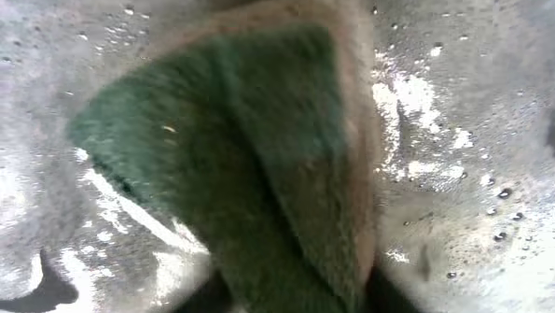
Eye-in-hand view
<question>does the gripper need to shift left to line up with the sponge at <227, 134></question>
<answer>yes</answer>
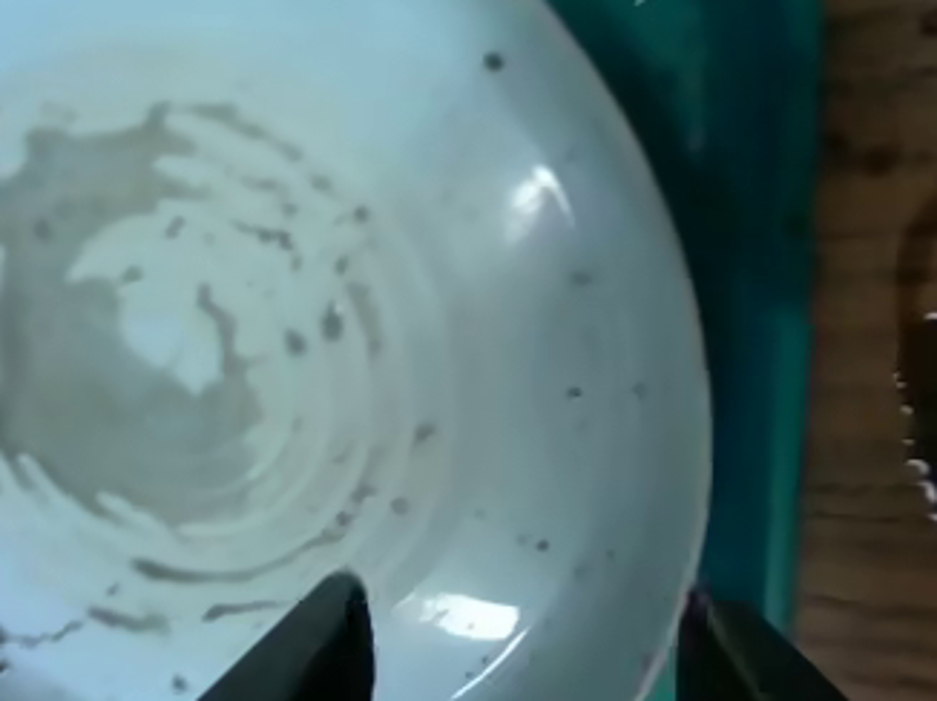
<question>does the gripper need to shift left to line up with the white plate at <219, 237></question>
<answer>yes</answer>
